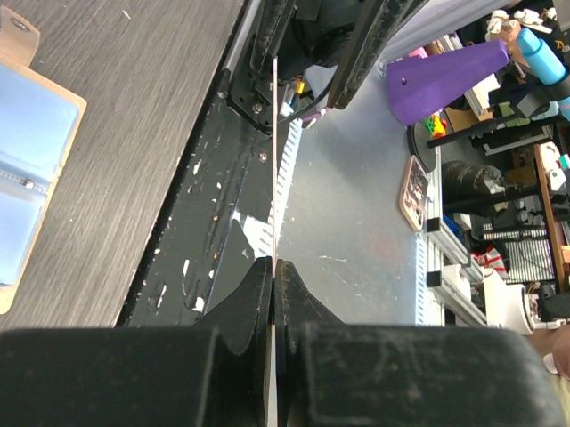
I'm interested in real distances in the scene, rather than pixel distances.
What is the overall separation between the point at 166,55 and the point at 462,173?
342.4 centimetres

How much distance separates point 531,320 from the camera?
2.914 ft

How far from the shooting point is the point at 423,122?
2.693ft

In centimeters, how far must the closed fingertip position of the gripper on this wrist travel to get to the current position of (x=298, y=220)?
30.3

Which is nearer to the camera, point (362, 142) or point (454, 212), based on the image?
point (362, 142)

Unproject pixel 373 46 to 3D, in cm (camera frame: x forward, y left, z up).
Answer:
(10.9, -2.5, 4.7)

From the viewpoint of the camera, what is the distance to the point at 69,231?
25.8cm

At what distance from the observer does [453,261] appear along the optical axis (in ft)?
2.688

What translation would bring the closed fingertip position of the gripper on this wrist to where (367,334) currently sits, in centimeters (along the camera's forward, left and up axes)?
(-11.6, -1.3, 0.8)

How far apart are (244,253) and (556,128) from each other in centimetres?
574.4

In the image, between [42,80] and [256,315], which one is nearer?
[256,315]

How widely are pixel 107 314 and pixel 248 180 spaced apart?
19.2cm

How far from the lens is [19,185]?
23.5cm

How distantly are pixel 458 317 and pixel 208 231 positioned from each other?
2.022 ft

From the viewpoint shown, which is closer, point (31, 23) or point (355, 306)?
point (31, 23)

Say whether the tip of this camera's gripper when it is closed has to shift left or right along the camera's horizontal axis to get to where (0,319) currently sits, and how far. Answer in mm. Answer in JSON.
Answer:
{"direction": "left", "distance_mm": 160}

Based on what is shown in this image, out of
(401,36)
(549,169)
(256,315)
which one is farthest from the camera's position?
(549,169)

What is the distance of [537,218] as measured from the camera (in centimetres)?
300.5

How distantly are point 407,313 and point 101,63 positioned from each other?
0.539m

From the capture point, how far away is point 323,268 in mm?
467

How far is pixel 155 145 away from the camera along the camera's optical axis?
326 millimetres

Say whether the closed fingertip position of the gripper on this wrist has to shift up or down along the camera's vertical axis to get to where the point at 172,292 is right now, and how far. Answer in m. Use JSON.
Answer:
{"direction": "down", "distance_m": 0.045}

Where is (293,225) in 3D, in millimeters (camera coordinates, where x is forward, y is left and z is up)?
(441, -9, -14)

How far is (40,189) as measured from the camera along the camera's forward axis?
0.803ft

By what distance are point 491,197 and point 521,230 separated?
34.0 cm

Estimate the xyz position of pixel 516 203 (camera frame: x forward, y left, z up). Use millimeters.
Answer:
(3130, -1871, 83)

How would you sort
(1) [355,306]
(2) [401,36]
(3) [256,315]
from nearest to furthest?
(3) [256,315], (1) [355,306], (2) [401,36]
